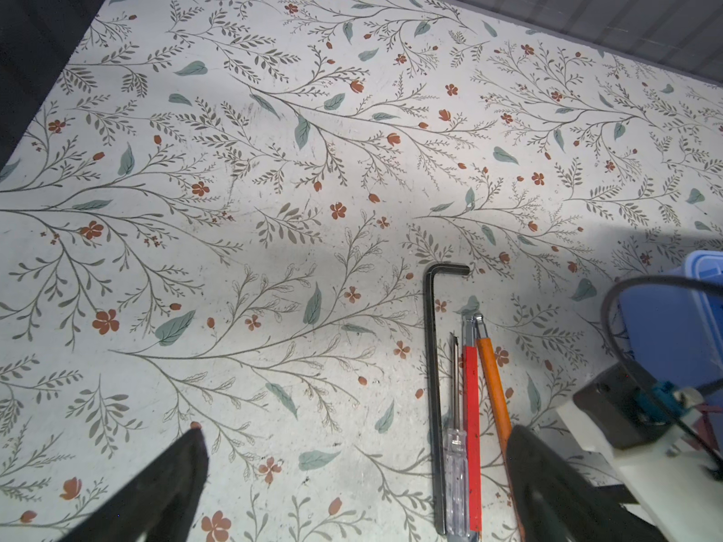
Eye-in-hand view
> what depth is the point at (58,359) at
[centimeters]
22.1
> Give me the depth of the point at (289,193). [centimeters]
29.3
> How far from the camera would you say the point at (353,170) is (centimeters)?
31.3
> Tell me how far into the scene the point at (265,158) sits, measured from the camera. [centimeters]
30.0
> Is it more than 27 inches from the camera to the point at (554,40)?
Nope
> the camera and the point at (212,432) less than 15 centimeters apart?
Nope
